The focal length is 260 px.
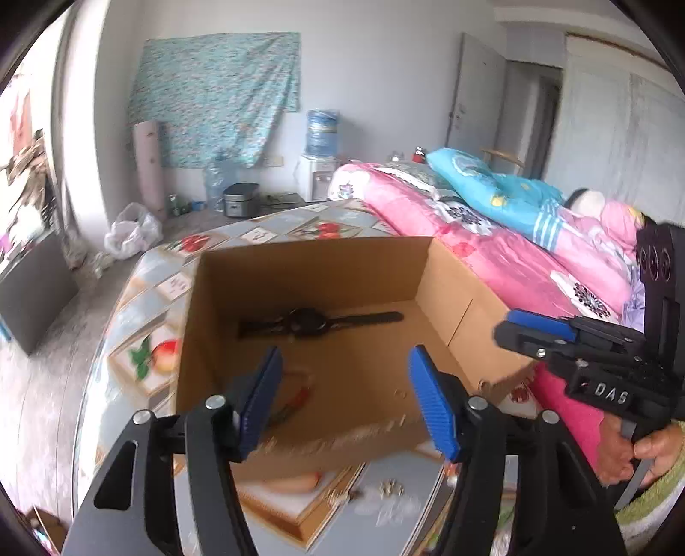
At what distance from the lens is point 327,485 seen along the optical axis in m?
0.188

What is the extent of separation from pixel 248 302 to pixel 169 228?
164.7cm

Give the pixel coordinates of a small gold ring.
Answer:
[400,392]

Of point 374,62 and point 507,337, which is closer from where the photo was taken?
point 507,337

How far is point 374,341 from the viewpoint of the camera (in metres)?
0.331

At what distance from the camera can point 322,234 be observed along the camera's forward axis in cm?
55.8

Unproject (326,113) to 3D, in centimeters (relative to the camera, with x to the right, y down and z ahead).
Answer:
(-11.4, -126.5, 159.9)

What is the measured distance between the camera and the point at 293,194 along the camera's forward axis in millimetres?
2085

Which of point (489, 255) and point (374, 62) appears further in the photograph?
point (374, 62)

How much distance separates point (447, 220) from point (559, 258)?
0.343 meters

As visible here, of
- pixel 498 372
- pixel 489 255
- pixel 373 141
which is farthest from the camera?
pixel 373 141

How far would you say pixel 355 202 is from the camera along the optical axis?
0.716 meters

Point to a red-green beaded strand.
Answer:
(298, 398)

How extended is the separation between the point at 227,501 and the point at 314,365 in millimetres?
255

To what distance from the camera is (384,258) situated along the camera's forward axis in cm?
34.1

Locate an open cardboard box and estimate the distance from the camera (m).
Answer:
(316, 265), 0.317 m

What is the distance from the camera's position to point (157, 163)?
1372 mm

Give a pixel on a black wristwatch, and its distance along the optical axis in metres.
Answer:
[318, 321], 0.332 metres

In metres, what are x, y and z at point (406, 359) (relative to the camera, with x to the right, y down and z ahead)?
(0.078, 0.088, 0.312)

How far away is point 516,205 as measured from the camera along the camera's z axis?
610 mm

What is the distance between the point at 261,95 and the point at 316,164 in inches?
28.26

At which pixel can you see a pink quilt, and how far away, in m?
[513,265], 0.467 m

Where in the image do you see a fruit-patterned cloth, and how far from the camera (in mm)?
[141, 317], 307 mm
